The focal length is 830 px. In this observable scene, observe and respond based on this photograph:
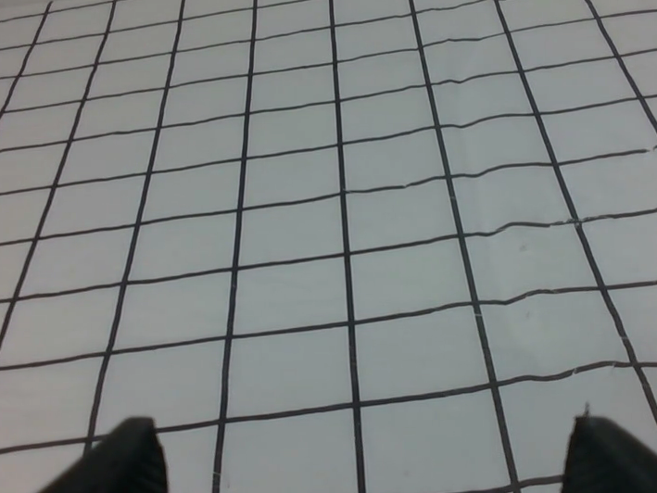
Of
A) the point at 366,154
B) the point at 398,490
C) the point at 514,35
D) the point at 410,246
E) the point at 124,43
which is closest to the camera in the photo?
the point at 398,490

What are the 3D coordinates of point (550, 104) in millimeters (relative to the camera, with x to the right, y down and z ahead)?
(105, -67, 397)

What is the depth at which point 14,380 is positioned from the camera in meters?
0.32

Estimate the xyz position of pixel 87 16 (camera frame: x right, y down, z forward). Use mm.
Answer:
(-153, -146, 541)

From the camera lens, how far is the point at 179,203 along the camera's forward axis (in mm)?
385

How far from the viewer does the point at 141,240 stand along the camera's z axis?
36.8cm

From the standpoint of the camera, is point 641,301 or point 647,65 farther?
point 647,65

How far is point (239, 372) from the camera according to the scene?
0.30 meters

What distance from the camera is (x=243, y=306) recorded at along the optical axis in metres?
0.33

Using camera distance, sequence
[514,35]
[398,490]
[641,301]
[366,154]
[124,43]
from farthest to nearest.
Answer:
[124,43]
[514,35]
[366,154]
[641,301]
[398,490]

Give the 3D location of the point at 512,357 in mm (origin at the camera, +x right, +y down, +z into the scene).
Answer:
(64, 39, 289)

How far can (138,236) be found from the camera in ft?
1.22

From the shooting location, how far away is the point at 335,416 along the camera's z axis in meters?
0.28

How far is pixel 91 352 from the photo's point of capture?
0.32 metres

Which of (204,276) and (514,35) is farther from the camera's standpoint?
(514,35)

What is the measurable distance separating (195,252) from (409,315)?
0.10 meters

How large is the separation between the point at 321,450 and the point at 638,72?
25.1 cm

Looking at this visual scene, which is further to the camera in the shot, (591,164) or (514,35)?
(514,35)

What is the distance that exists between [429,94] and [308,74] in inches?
2.81

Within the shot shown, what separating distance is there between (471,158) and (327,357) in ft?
0.41

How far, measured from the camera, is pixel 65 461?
0.29 m

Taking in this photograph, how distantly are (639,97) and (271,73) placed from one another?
0.624ft

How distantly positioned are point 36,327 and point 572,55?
286 millimetres
